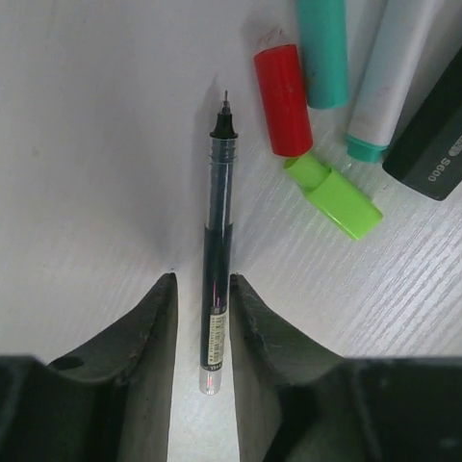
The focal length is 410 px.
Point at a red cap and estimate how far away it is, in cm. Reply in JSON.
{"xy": [277, 66], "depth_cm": 11.5}
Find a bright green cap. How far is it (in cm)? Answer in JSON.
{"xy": [333, 194], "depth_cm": 13.0}
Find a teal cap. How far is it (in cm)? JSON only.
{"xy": [331, 40], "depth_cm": 11.2}
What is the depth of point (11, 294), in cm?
16.2
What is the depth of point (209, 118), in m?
0.13
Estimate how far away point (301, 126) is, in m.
0.12
